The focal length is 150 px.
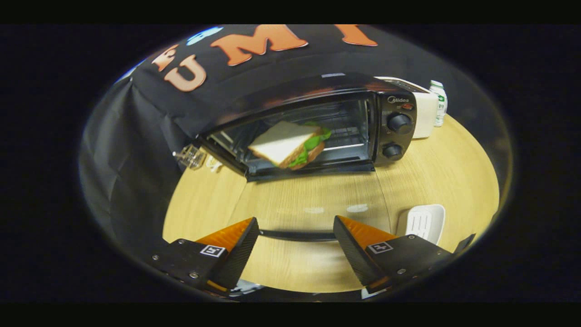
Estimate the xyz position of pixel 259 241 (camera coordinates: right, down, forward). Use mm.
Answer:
(-72, 174, 273)

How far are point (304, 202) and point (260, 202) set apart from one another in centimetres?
11.0

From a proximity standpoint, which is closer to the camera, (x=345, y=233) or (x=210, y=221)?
(x=345, y=233)

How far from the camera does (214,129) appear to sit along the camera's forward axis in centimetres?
22.0

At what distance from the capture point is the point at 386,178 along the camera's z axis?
0.253m

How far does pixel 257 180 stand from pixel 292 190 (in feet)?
0.306

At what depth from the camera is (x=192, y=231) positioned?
1.202ft

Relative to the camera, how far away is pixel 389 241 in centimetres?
7.4

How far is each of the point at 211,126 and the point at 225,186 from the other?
0.874 feet

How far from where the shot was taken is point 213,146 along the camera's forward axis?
0.258m

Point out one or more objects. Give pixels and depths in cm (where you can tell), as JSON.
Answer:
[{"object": "round pale wooden table", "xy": [317, 195], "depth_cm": 29.6}, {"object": "white ribbed dish", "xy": [425, 222]}, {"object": "dark thin bar", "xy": [297, 235], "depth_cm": 25.6}, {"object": "white box-shaped appliance", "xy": [425, 114]}, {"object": "small white bottle", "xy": [442, 103]}, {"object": "black toaster oven", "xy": [313, 122]}]

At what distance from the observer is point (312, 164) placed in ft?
0.999

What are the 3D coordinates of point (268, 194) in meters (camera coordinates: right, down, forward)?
(-0.062, 0.069, 0.347)

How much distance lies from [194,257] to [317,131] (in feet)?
0.860

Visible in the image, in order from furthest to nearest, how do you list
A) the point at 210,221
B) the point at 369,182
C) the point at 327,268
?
the point at 210,221, the point at 369,182, the point at 327,268

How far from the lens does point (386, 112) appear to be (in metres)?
0.147

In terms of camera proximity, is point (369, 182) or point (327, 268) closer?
point (327, 268)

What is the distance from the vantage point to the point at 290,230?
0.268 m
